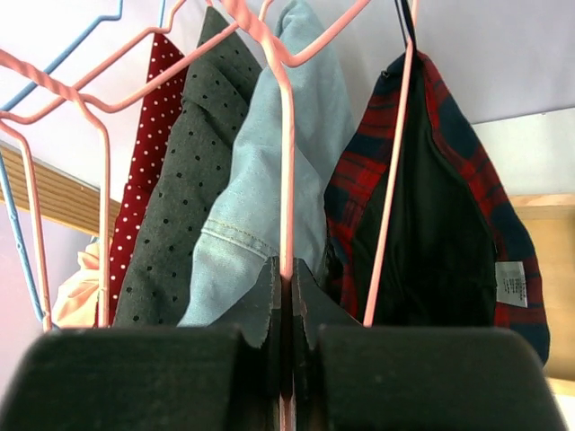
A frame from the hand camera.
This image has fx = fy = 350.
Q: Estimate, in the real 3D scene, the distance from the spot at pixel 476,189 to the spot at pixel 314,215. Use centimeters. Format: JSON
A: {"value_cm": 12.7}
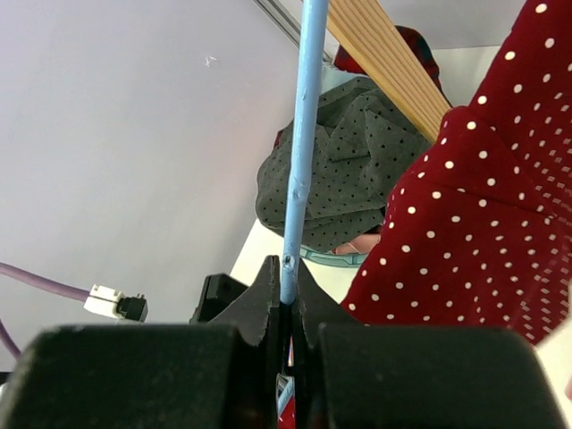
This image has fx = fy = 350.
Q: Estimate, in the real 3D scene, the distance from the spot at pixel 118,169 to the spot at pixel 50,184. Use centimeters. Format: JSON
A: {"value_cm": 12.1}
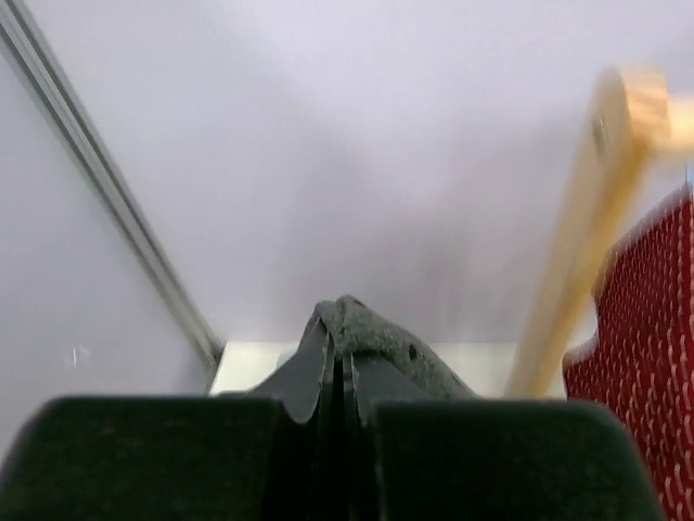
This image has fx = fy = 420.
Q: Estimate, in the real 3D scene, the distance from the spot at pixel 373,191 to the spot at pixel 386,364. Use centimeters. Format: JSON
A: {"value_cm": 46.5}
